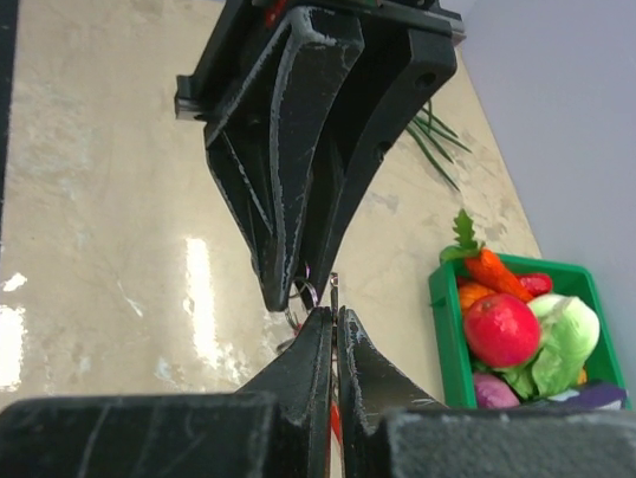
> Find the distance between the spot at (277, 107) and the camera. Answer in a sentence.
Relative to the camera, the spot at (277, 107) sits at a depth of 0.148 m.
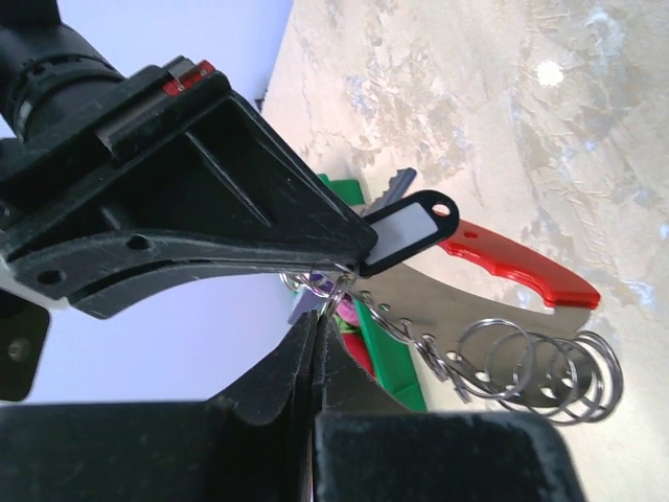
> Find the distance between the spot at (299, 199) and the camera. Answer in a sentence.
Relative to the camera, the spot at (299, 199) sits at a depth of 0.147 m.
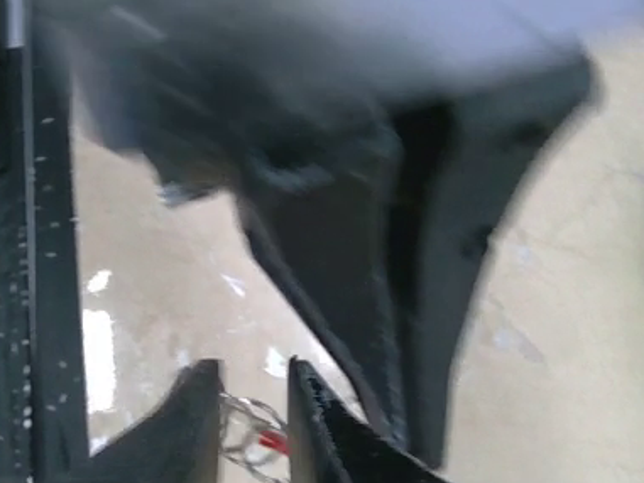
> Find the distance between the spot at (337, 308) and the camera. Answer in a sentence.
Relative to the camera, the spot at (337, 308) sits at a depth of 0.129 m.
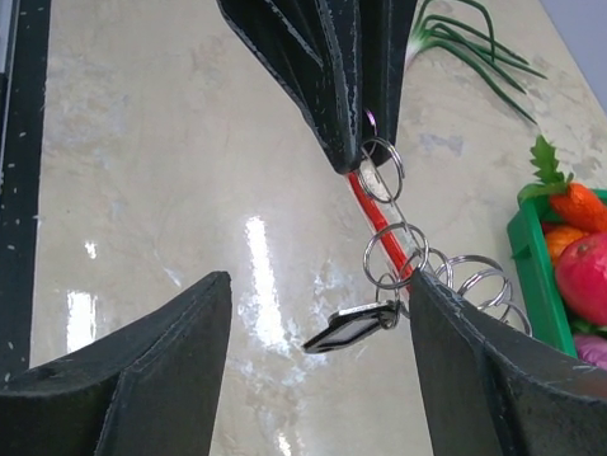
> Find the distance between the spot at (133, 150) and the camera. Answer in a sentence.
Relative to the camera, the spot at (133, 150) sits at a depth of 0.524 m.
